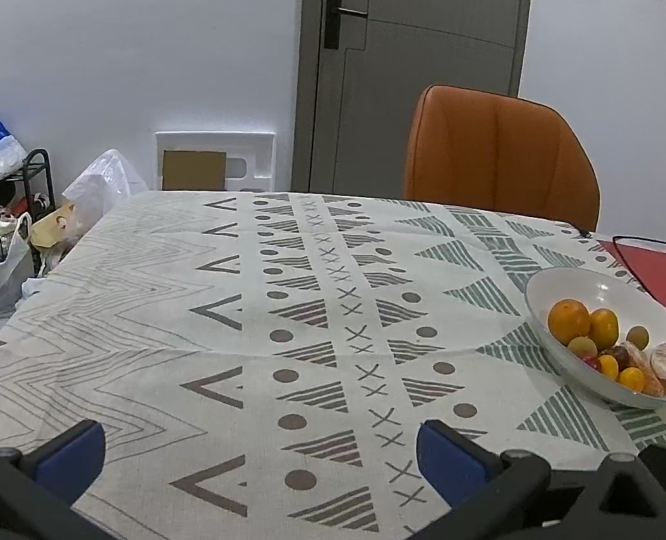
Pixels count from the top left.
range to point (148, 527) = 0.213m
point (47, 12) observed depth = 1.422m
point (196, 535) z distance from camera = 0.216m
point (335, 382) z distance from camera = 0.342m
depth to point (413, 188) = 0.848m
point (408, 16) distance from viewpoint = 1.633m
